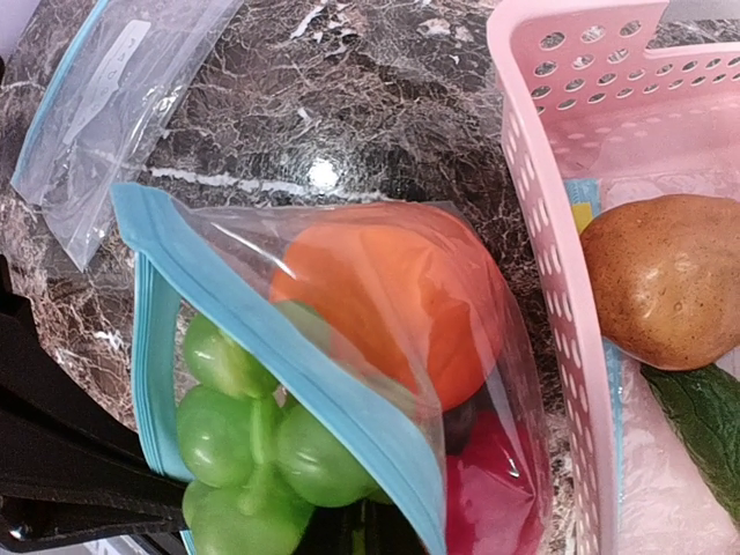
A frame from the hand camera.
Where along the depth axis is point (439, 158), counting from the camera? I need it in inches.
~6.8 in
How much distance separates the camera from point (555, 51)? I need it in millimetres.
~100 mm
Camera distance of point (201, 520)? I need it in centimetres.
~6.7 cm
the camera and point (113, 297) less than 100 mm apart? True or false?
false
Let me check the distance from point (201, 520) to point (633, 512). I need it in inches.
~7.6 in
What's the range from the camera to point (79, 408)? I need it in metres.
~0.078 m
